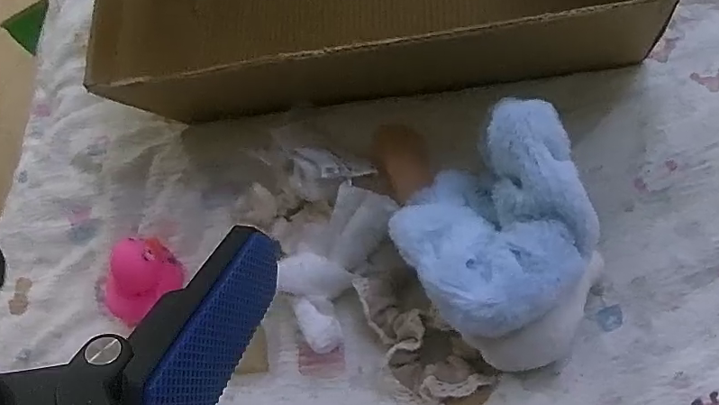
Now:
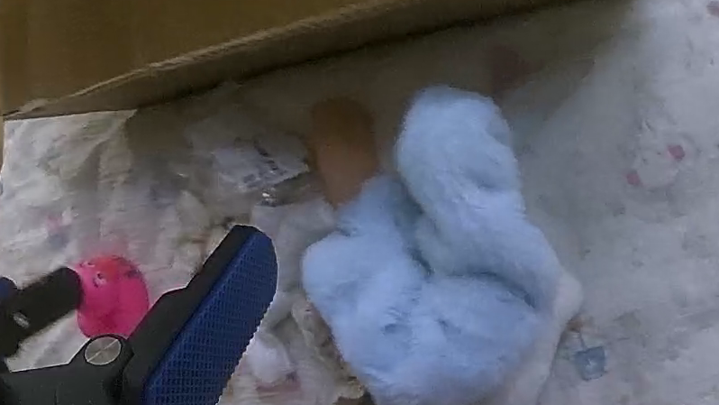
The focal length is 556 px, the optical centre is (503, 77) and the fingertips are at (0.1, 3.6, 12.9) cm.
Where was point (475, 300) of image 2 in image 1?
[543, 233]
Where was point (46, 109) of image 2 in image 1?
[138, 88]
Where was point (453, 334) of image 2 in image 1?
[525, 258]
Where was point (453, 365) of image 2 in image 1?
[524, 281]
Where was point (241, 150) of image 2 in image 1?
[318, 150]
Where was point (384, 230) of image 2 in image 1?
[456, 201]
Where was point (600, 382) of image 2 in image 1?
[618, 331]
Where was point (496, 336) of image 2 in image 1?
[555, 262]
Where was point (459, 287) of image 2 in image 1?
[530, 226]
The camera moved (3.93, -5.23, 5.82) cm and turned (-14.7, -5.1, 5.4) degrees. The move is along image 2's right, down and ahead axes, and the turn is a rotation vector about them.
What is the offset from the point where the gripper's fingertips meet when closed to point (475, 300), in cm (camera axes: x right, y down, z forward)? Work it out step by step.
In image 1: (543, 233)
Lens distortion: small
Without the rotation = (543, 233) rotated by (14.7, 5.1, -5.4) degrees = (599, 81)
Disparity in y = 81 - 300 = -219 px
Pixels from centre = 81 - 77 = 4 px
Depth = (focal length × move down - pixels from centre × move ahead) / disparity = (556 × (-5.23) - 4 × 5.82) / (-219) = (-2907.88 - 23.28) / (-219) = -2931.16 / (-219) = 13.4 cm
Right of the camera ≈ -0.7 cm
Down from the camera ≈ 5.7 cm
From the fingertips = (right, down, depth) - fingertips = (-0.7, 5.7, 13.4) - (0.1, 3.6, 12.9) = (-0.8, 2.1, 0.5) cm
Between the fingers? no
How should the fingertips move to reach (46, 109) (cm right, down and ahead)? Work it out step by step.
In image 1: (138, 88)
Lens distortion: too large to triangulate
Estimated depth ≈ 17.3 cm
Right of the camera ≈ -19.1 cm
Down from the camera ≈ 1.3 cm
From the fingertips = (right, down, depth) - fingertips = (-19.1, 1.3, 17.3) - (0.1, 3.6, 12.9) = (-19.2, -2.3, 4.4) cm
Between the fingers? no
